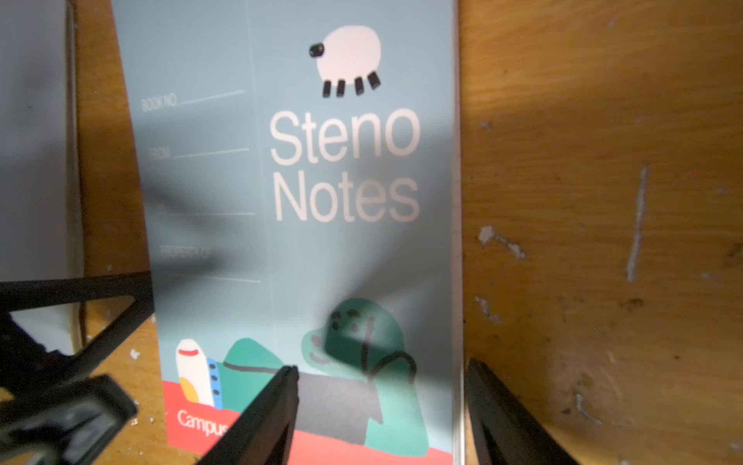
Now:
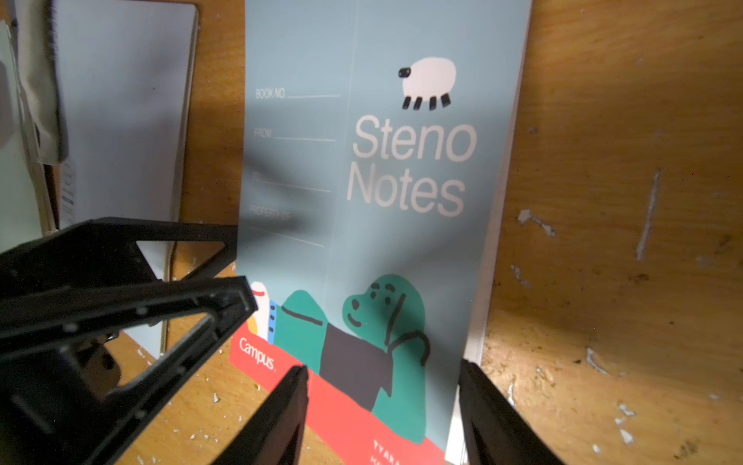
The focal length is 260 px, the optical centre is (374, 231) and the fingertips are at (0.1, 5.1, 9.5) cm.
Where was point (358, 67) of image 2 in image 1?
[258, 53]
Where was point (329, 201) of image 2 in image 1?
[256, 226]
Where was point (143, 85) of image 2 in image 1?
[19, 104]
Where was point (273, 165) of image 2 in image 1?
[179, 192]
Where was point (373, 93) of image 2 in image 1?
[284, 83]
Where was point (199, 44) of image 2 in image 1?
[79, 47]
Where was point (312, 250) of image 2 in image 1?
[247, 289]
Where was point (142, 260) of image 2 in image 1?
[15, 336]
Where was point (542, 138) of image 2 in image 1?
[498, 134]
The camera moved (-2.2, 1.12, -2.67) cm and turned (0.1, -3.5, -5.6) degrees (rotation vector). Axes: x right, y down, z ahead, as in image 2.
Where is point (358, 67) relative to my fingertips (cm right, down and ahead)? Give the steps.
Same point in image 1: (258, 53)
Lens distortion: small
Without the rotation = (258, 53) rotated by (-0.1, 3.5, 5.6) degrees = (294, 48)
Disparity in x = 294 − 358 = -64 px
Pixels from centre = 294 − 374 = -80 px
Depth = (focal length × move right − pixels from centre × move ahead) / disparity = (260 × (-2.2) − (-80) × (-2.67)) / (-64) = (-572 − 213.6) / (-64) = -785.6 / (-64) = 12.3 cm
Right of the camera ≈ -0.8 cm
Down from the camera ≈ -7.2 cm
From the fingertips = (right, down, depth) − fingertips = (-0.8, -7.2, 12.3) − (0.1, 5.1, 9.5) = (-0.9, -12.3, 2.8) cm
Between the fingers? no
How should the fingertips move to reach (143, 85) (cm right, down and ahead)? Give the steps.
Same point in image 1: (19, 104)
Lens distortion: small
Without the rotation = (19, 104) rotated by (-0.1, 3.5, 5.6) degrees = (74, 83)
Disparity in x = 74 − 143 = -69 px
Pixels from centre = 74 − 374 = -300 px
Depth = (focal length × move right − pixels from centre × move ahead) / disparity = (260 × (-2.2) − (-300) × (-2.67)) / (-69) = (-572 − 801) / (-69) = -1373 / (-69) = 19.9 cm
Right of the camera ≈ -17.7 cm
Down from the camera ≈ -10.4 cm
From the fingertips = (right, down, depth) − fingertips = (-17.7, -10.4, 19.9) − (0.1, 5.1, 9.5) = (-17.8, -15.5, 10.4) cm
Between the fingers? no
